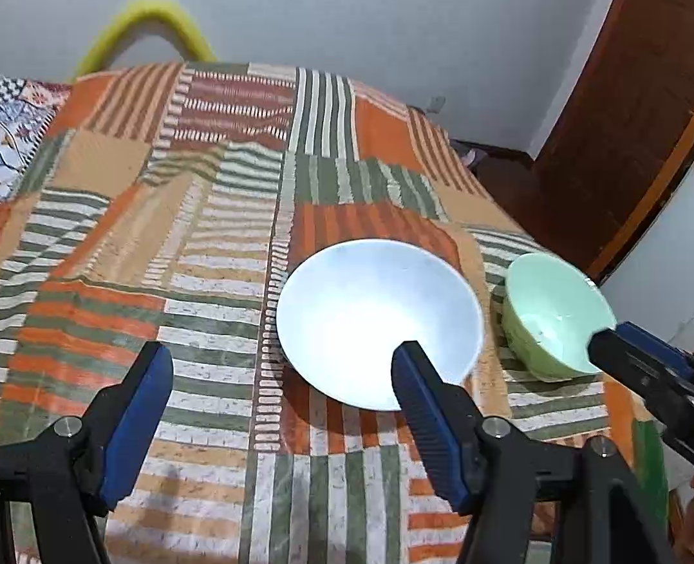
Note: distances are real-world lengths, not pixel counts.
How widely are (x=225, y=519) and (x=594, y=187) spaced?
7.230 ft

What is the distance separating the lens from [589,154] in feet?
5.848

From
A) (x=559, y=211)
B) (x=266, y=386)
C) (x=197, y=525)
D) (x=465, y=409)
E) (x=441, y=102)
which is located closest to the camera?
(x=465, y=409)

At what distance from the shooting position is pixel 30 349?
0.219 metres

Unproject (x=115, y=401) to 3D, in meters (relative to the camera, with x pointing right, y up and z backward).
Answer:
(-0.053, -0.029, -0.078)

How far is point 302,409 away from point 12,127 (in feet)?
2.080

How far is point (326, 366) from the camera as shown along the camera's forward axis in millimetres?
274

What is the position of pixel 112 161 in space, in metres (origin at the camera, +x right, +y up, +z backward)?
(-0.304, 0.155, -0.436)

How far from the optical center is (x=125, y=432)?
0.238 feet

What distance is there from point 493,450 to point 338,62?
159.0 centimetres

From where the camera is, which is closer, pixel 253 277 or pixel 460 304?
pixel 460 304

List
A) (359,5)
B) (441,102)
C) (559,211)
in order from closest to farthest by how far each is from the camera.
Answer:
(359,5) < (441,102) < (559,211)

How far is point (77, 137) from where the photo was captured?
1.416ft

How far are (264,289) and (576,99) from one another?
2257 millimetres

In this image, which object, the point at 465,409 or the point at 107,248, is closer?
the point at 465,409

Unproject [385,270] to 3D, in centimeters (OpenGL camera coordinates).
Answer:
(3.2, 0.9, -31.9)

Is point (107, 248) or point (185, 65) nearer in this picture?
point (107, 248)

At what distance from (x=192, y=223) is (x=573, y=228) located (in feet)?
7.016

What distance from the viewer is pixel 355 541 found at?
0.206 metres

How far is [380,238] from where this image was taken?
38.0 centimetres

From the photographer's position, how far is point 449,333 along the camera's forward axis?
11.30 inches

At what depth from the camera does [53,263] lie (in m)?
0.283

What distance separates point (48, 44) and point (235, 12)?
67.6 centimetres
